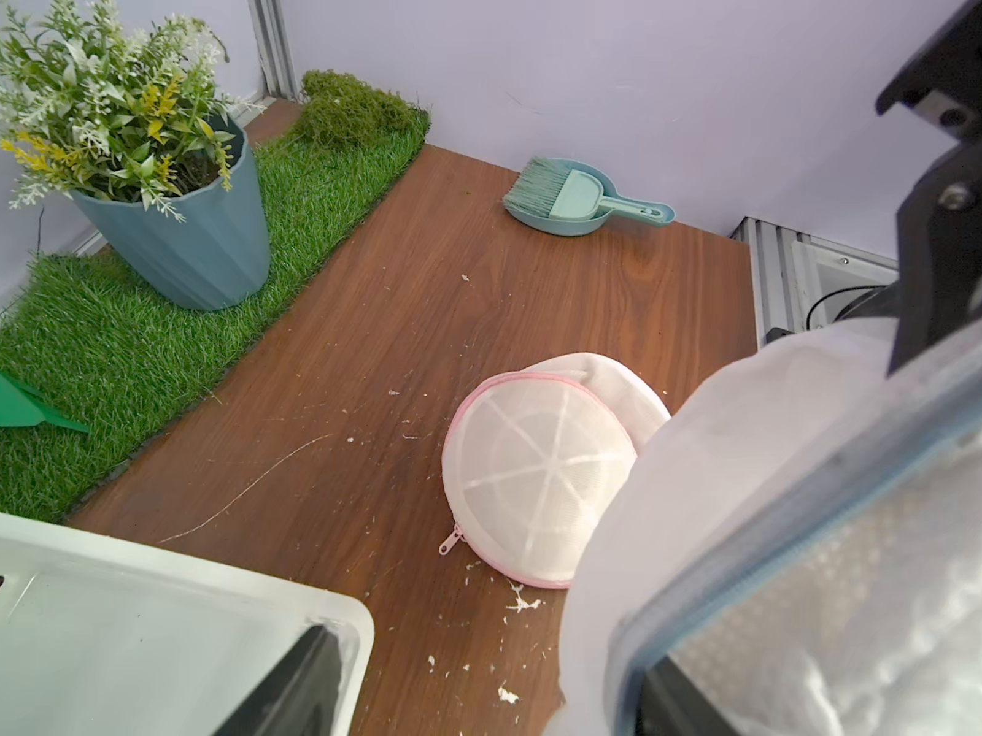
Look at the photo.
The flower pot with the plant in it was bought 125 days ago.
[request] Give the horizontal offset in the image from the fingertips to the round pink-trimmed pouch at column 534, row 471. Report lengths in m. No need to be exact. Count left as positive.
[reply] -0.05
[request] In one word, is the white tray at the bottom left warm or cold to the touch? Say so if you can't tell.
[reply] Unknown
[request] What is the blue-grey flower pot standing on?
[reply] The flower pot is standing on the green artificial grass mat.
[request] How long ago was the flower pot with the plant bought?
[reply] 125 days ago
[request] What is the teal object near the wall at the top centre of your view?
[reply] A dustpan and brush
